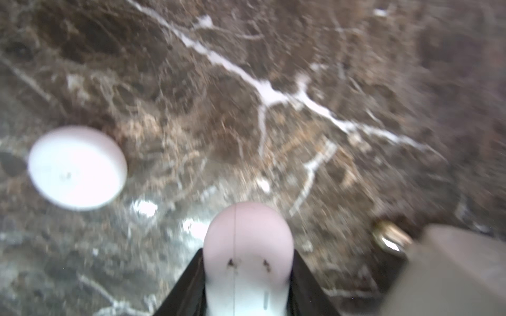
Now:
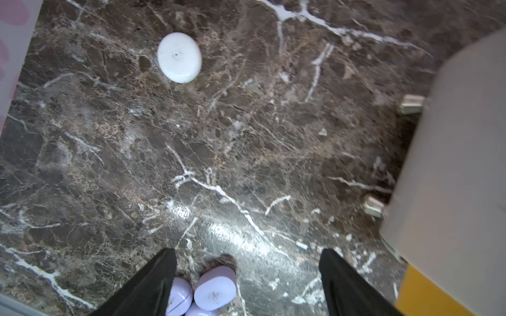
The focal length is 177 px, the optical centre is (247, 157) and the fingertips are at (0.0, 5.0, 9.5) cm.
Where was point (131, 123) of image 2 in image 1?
[7, 253]
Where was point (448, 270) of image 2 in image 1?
out of view
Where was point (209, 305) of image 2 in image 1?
out of view
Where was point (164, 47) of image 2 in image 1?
[41, 161]
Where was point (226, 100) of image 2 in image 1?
[174, 215]
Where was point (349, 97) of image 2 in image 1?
[344, 206]
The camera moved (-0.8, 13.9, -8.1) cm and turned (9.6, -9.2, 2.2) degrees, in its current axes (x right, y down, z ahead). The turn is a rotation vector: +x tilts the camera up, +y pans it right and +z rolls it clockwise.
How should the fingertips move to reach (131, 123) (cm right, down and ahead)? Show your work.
Match in image 1: (7, 253)
Lens distortion: small
With the camera's turn undone = (7, 253) rotated by (-9.6, 9.2, -2.2) degrees = (59, 281)
Shift in y = 281 − 123 = 158 px
Pixels from centre = 281 − 157 = 124 px
Depth = (focal length × move down − pixels from centre × move ahead) ÷ shift = (177 × 13.9 − 124 × (-8.1)) ÷ 158 = (2460.3 − (-1004.4)) ÷ 158 = 3464.7 ÷ 158 = 21.9 cm
Right of the camera ≈ -14.2 cm
Down from the camera ≈ -4.0 cm
From the fingertips = (right, down, depth) − fingertips = (-14.2, -4.0, 21.9) − (0.0, 5.0, 9.5) = (-14.2, -9.0, 12.4) cm
Would closing now pinch that exact spot? no
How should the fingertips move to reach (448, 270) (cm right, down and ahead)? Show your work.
Match in image 1: out of view, so can't triangulate
Estimated depth ≈ 11.6 cm
Right of the camera ≈ 13.2 cm
Down from the camera ≈ 7.0 cm
From the fingertips = (right, down, depth) − fingertips = (13.2, 7.0, 11.6) − (0.0, 5.0, 9.5) = (13.2, 2.0, 2.1) cm
Would closing now pinch that exact spot? no
